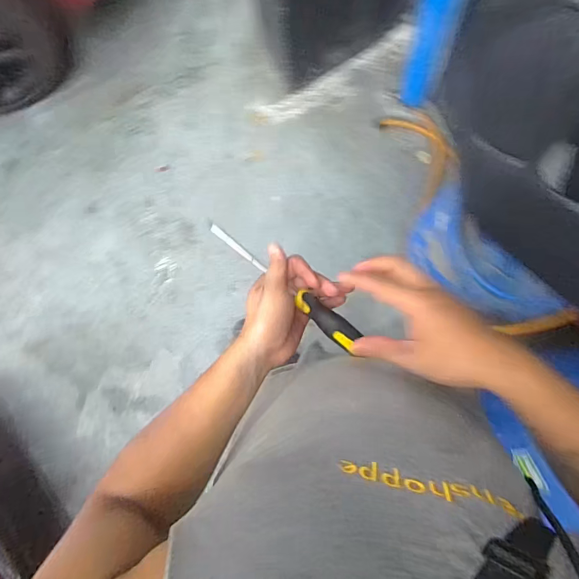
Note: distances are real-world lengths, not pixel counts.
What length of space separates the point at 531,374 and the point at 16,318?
71.40 inches

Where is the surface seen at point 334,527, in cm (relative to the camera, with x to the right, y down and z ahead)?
(2.9, 15.1, 25.4)

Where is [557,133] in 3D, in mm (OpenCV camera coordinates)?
(444, -259, 661)

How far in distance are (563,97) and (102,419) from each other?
1713 millimetres

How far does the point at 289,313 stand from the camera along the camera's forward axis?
1.544 ft

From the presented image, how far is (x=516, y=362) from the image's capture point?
0.351 metres

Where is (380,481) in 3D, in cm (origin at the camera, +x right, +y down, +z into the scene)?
(6.7, 14.2, 29.5)

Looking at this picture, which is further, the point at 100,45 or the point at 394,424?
the point at 100,45

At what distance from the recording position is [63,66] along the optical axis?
150.9cm

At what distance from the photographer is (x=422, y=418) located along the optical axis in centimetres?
37.5

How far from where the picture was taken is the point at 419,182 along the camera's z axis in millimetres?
1415

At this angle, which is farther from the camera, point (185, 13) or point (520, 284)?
point (185, 13)

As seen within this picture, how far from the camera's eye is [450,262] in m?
0.916

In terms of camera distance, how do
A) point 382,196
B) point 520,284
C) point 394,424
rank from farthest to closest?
point 382,196 > point 520,284 > point 394,424

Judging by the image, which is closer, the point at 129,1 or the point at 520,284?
the point at 520,284

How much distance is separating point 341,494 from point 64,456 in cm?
171.3

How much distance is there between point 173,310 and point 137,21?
109.4 cm

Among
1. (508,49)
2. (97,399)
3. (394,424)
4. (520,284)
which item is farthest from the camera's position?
(97,399)

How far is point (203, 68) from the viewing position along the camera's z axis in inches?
60.79

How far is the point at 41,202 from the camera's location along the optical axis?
5.267 feet

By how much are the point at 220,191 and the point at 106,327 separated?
680mm

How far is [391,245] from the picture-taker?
1388mm

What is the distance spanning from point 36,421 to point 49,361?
0.271 m
